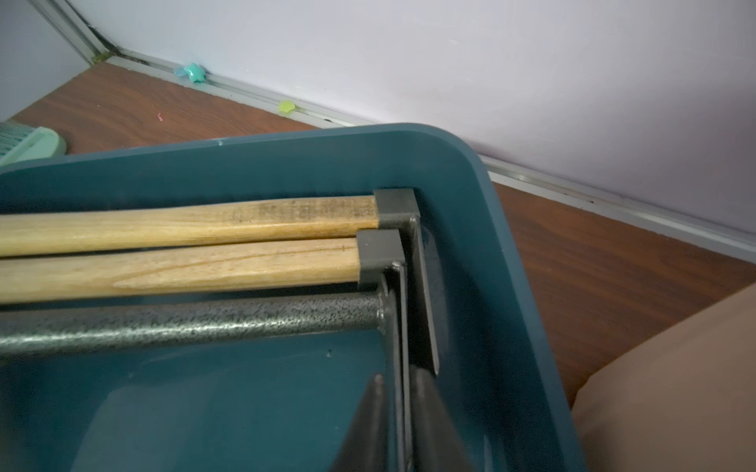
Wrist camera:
<question>If the small hoe at (183,323) slid sideways at a constant speed, which way, left or right, would get it out of the photo later?</question>
<answer>right</answer>
<question>Suppose the small hoe at (183,323) gets nudged to the left in the picture; would it end up more centred?</question>
<answer>no</answer>
